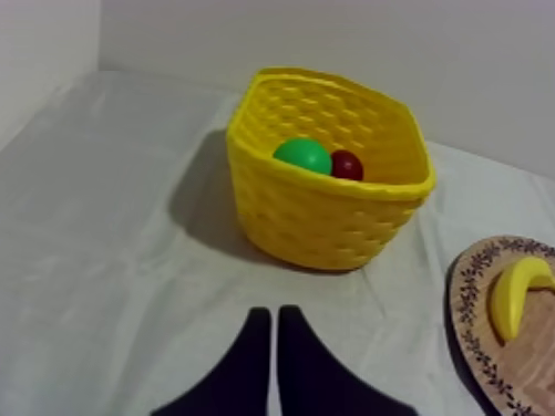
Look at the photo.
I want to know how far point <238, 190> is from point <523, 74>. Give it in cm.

55.9 cm

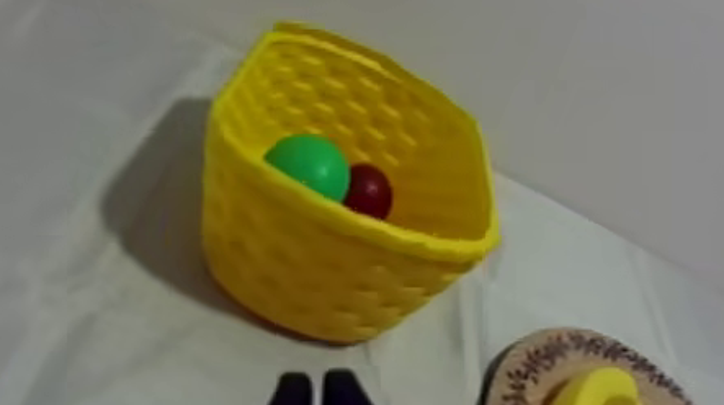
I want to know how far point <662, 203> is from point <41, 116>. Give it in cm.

72.3 cm

